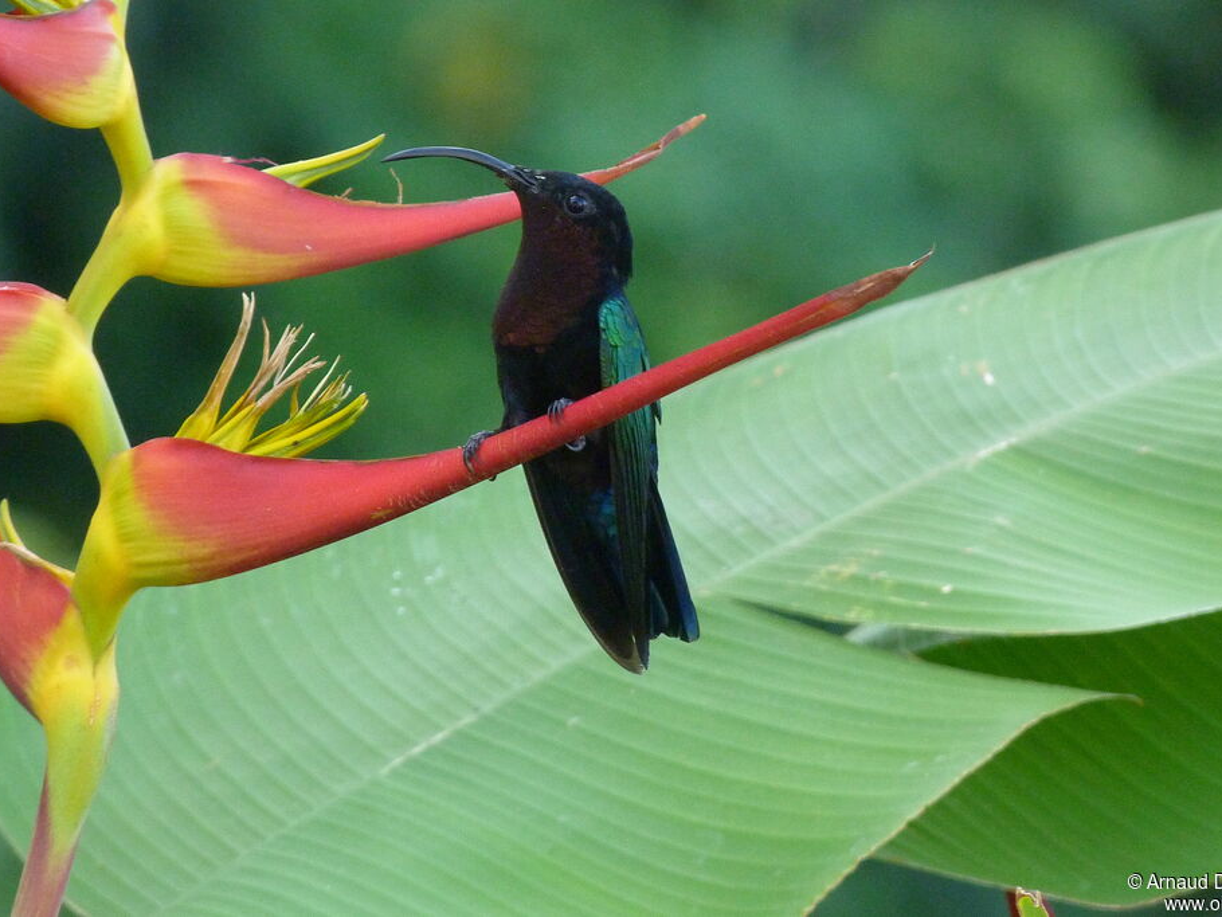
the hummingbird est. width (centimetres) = 3.5
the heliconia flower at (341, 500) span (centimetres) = 13.4
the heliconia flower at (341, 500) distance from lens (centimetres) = 32.0
